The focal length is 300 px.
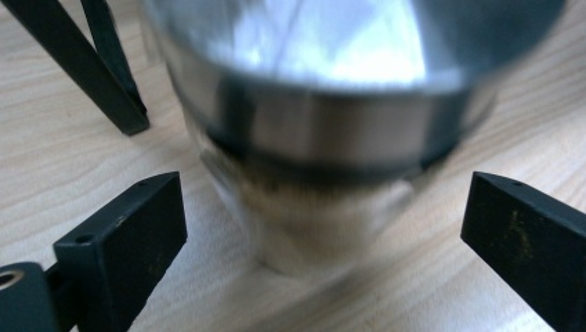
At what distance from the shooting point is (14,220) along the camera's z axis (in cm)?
12.3

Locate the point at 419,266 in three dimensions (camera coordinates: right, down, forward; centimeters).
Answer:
(4.9, 3.9, 11.6)

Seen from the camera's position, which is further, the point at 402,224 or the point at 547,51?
the point at 547,51

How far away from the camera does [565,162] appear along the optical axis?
0.141m

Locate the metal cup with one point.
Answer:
[318, 125]

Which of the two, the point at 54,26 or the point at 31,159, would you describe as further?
the point at 31,159

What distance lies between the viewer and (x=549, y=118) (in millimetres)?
154

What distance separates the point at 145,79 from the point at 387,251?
15.2cm

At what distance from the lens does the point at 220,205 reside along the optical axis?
0.130 metres

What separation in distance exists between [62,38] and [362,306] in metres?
0.139

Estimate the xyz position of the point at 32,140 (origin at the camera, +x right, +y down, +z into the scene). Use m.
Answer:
(-0.126, -0.012, 0.143)

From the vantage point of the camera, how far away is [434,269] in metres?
0.116

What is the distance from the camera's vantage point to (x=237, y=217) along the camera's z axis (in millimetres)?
126

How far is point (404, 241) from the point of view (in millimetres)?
121

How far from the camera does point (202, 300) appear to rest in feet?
0.363

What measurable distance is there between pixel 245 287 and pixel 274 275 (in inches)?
0.46

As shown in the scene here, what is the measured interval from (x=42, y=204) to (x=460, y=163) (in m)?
0.188

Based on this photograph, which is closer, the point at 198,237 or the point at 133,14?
the point at 198,237
